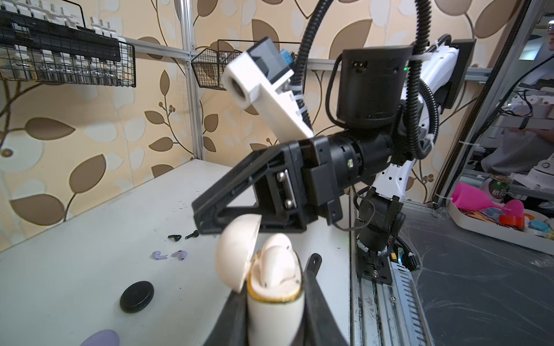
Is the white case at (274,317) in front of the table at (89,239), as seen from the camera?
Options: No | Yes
Yes
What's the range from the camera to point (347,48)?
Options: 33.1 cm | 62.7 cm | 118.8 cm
62.7 cm
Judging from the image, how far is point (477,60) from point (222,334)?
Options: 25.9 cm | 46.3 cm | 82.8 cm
82.8 cm
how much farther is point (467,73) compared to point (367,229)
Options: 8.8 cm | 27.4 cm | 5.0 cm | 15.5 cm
8.8 cm
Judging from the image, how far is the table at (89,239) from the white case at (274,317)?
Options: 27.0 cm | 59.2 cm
59.2 cm
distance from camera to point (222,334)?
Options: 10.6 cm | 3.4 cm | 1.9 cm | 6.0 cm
6.0 cm
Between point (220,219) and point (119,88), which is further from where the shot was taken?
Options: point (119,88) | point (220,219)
point (119,88)
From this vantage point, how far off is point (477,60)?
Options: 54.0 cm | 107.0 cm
54.0 cm
